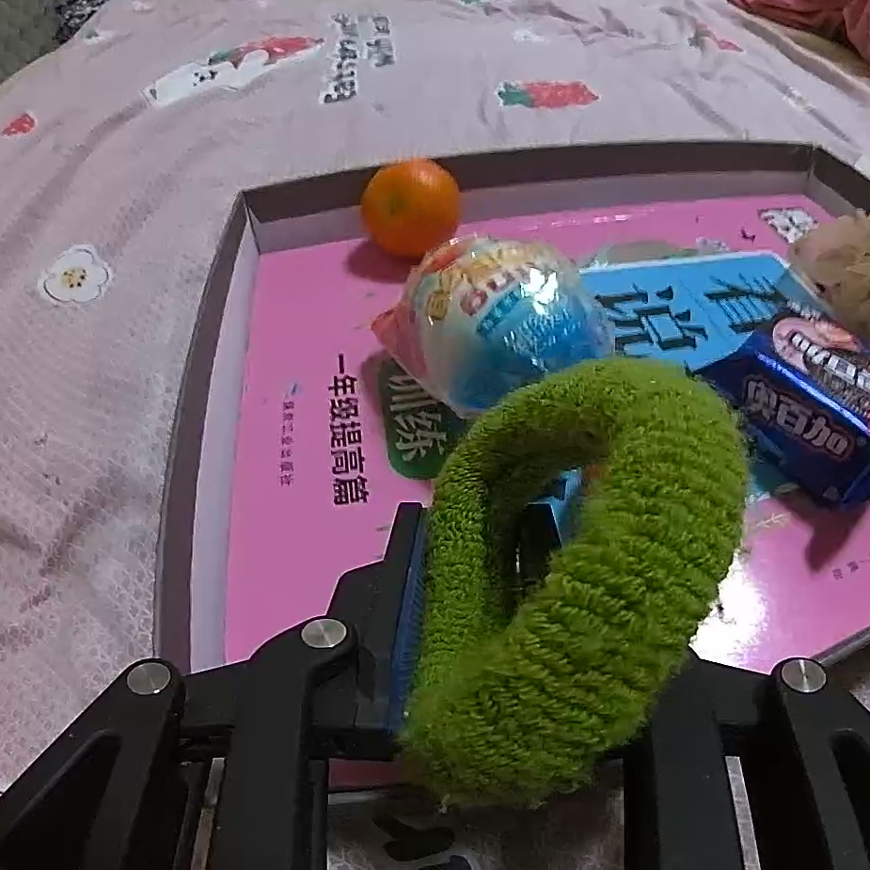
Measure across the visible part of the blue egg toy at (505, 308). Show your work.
Actual size ≈ 5.7 cm
Edge pixels: (394, 359), (579, 275)
Size in the image = √((579 − 394)² + (359 − 275)²) = 203 px
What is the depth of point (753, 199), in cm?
27.2
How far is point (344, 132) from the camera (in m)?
0.33
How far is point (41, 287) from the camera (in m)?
0.21
